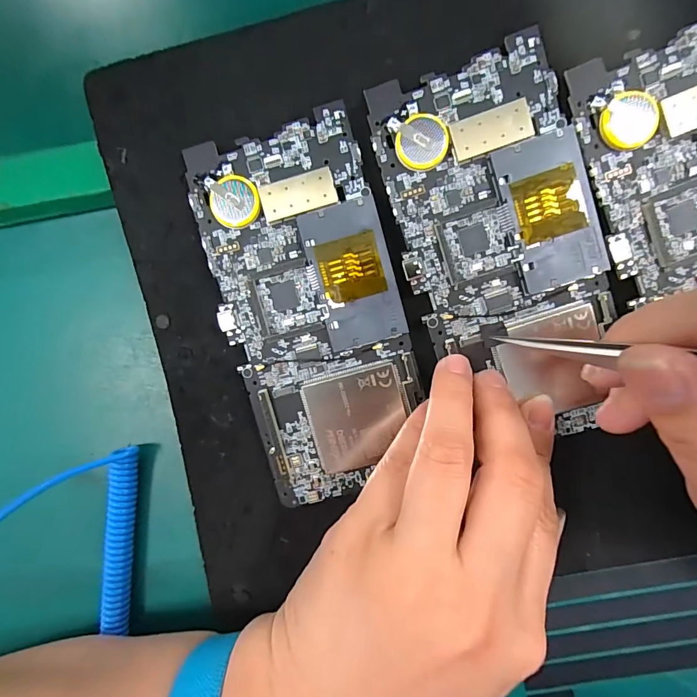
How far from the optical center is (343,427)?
0.172 metres

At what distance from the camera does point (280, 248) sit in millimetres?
168

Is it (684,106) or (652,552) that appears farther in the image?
(652,552)

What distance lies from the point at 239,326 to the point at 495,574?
129 mm

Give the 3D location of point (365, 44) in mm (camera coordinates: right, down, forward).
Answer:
(7, -120, 161)

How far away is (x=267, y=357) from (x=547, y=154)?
136 mm

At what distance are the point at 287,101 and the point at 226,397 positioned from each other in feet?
0.422

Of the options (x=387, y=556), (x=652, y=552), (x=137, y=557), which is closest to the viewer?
(x=387, y=556)

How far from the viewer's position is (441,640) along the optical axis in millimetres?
112

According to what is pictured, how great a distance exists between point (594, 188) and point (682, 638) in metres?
0.196

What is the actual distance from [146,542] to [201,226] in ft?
0.505

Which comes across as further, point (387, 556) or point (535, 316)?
point (535, 316)

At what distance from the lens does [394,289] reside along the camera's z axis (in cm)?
16.5

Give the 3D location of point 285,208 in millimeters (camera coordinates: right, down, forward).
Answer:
(-25, -57, 164)

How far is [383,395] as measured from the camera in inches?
6.71

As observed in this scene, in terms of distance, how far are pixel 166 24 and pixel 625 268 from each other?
142.8 centimetres

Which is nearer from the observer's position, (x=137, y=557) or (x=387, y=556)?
(x=387, y=556)

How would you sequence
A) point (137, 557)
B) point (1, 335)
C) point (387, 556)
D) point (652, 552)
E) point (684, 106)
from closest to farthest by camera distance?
point (387, 556)
point (684, 106)
point (652, 552)
point (137, 557)
point (1, 335)

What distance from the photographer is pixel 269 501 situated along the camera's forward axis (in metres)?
0.186

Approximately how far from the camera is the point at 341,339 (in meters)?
0.167

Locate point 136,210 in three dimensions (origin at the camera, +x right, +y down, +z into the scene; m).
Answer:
(-0.093, -0.060, 0.177)

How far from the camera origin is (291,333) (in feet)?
0.564

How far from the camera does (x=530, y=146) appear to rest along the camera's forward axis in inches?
6.07
